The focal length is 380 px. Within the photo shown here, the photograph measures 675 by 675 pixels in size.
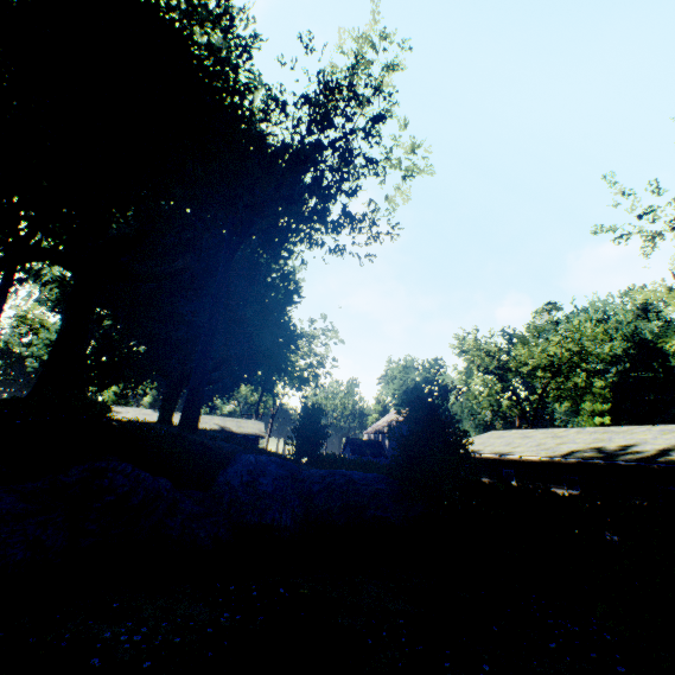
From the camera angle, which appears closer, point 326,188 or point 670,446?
point 670,446

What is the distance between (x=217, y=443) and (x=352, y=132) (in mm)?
16414

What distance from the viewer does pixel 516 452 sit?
78.9 feet

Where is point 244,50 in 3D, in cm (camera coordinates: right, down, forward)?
(-519, -1603, 2083)

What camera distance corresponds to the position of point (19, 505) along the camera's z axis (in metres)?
8.87

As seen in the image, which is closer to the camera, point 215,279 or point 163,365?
point 215,279

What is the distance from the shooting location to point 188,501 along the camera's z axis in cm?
1160

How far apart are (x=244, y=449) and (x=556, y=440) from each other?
20421mm

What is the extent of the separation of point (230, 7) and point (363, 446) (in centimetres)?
5086

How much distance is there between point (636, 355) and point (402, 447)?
217 feet

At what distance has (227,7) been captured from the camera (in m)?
20.3

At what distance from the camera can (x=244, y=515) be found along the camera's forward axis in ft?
38.7

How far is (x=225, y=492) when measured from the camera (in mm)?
12331

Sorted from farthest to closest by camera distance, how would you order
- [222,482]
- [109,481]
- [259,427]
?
1. [259,427]
2. [222,482]
3. [109,481]

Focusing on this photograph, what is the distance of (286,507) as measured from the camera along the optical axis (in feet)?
39.8

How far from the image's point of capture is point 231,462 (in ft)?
45.7

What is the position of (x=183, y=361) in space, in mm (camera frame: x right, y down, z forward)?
(-15311, 2371, 37917)

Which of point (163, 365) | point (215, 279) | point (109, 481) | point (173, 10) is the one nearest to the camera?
point (109, 481)

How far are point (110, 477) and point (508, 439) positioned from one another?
2749cm

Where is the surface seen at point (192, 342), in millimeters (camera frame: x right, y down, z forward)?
(-14335, 489, 37756)

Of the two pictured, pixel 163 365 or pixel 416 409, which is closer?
pixel 416 409

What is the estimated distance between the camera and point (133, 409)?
162ft

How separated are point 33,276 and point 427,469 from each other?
3340 centimetres
